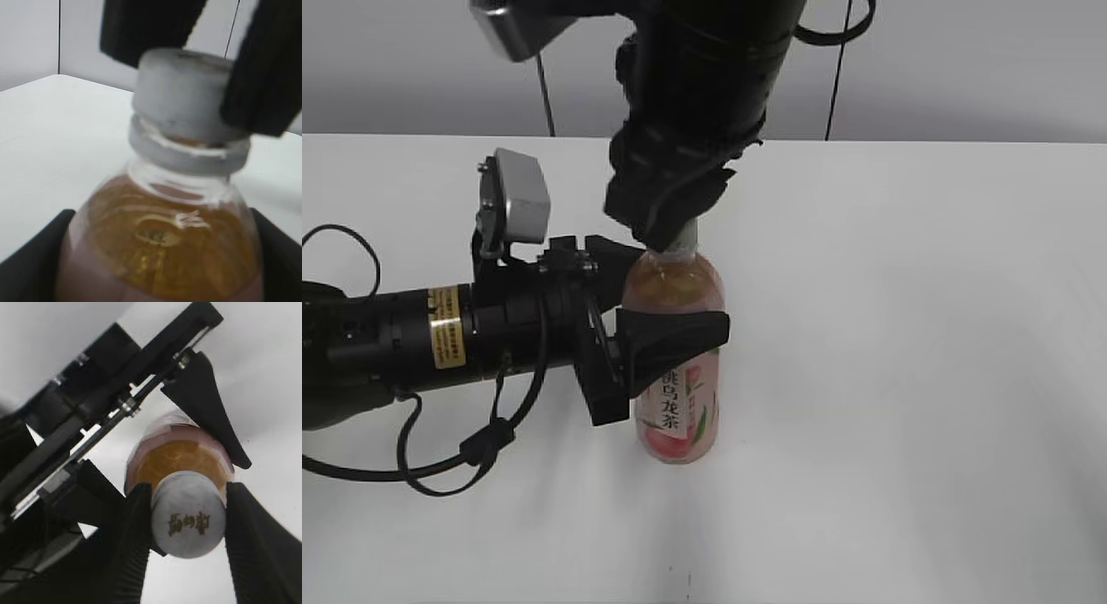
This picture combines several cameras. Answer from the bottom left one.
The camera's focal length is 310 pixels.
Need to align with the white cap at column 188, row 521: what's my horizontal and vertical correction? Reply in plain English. That's 0.1 cm left and 0.1 cm down.
